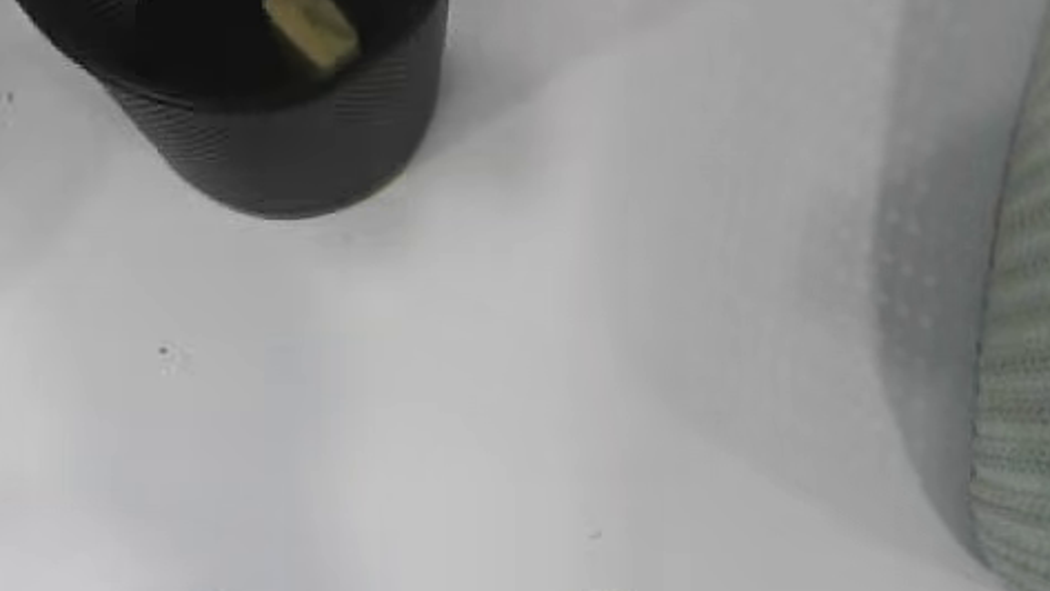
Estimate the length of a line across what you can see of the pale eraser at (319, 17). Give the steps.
Actual span ~ 1.4 cm
Endpoints: (290, 43), (335, 3)
Apparent span = sqrt((335 - 290)**2 + (43 - 3)**2) = 60 px
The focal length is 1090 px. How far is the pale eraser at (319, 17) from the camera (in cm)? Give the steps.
Depth = focal length * actual span / apparent span = 1090 * 1.4 / 60 = 25.4 cm
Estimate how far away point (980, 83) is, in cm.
28.5
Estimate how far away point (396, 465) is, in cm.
28.3
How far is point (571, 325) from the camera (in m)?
0.284
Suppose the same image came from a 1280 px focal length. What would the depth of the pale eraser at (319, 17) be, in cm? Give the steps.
Depth = focal length * actual span / apparent span = 1280 * 1.4 / 60 = 29.9 cm
